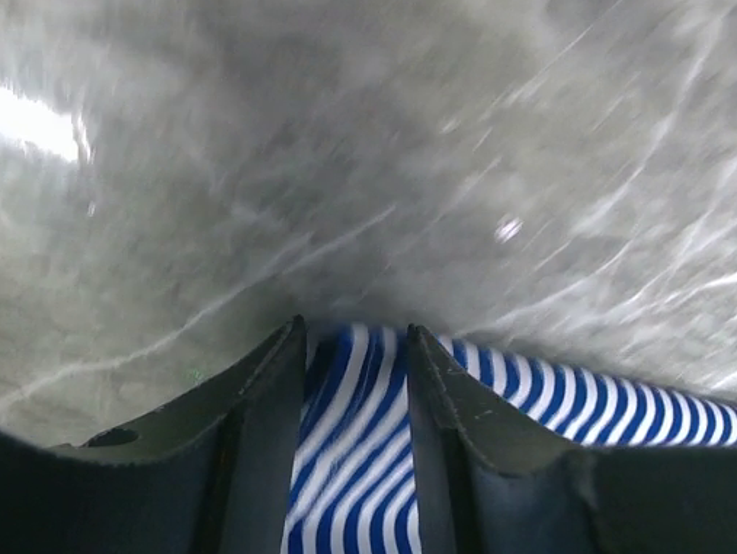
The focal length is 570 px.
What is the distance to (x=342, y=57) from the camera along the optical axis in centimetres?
11.9

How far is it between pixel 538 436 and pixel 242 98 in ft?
0.29

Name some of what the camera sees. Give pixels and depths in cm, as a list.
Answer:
- striped cloth [351,467]: 17.1 cm

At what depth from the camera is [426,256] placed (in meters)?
0.15

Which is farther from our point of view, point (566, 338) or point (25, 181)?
point (566, 338)

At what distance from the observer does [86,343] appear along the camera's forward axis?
5.47 inches

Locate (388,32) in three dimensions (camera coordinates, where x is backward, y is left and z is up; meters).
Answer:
(-0.119, -0.004, 0.052)

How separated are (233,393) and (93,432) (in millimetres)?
81

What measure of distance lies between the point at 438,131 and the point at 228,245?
0.06m

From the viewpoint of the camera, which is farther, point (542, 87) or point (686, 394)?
point (686, 394)

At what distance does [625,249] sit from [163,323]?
0.13m

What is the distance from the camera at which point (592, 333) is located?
0.607ft

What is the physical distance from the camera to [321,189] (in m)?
0.13

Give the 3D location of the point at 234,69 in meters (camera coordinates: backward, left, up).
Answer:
(-0.115, 0.027, 0.042)

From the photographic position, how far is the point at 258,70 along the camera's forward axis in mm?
117

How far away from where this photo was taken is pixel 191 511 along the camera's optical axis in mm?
63

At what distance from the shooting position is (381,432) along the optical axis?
16.9cm

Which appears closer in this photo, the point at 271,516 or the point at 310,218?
the point at 271,516
